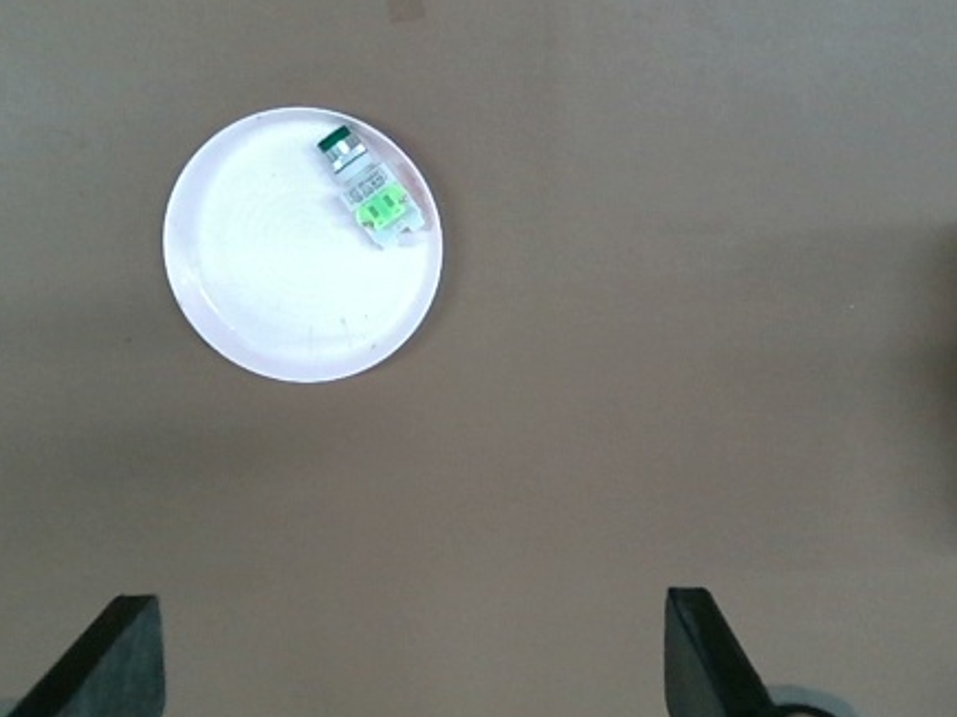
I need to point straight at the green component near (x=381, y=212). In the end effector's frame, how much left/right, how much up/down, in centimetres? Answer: Shift 5.0 centimetres to the left and 7.7 centimetres up.
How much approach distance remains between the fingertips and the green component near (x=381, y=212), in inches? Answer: 15.7 inches forward.
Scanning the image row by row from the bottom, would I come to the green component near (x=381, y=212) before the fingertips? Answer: No.
